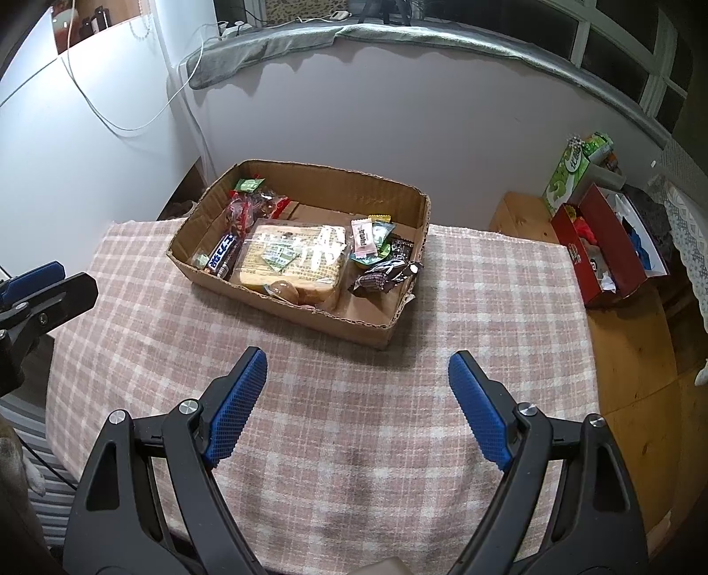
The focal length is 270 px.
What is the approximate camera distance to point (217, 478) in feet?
0.601

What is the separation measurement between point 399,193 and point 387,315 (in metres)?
0.137

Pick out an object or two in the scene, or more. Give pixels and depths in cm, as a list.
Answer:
- worktop (354, 442): 20.8 cm

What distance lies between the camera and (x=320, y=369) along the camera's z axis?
0.811 feet

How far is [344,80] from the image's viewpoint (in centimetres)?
51.4

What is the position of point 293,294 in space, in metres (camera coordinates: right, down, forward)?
(-0.053, 0.013, 0.230)

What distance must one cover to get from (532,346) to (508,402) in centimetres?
22.6

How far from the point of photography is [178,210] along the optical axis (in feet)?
2.420

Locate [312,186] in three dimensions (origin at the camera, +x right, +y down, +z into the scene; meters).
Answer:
(-0.054, -0.118, 0.328)

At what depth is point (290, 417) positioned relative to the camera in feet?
0.727

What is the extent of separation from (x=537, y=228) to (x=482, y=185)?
0.704 ft

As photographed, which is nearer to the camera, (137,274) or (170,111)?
(137,274)

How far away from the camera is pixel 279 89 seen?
536mm

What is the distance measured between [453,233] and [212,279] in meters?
0.287

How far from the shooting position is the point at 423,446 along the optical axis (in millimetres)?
203

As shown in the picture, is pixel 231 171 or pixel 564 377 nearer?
pixel 564 377

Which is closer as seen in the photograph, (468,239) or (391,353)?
(391,353)

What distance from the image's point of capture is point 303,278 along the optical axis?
25.4 centimetres
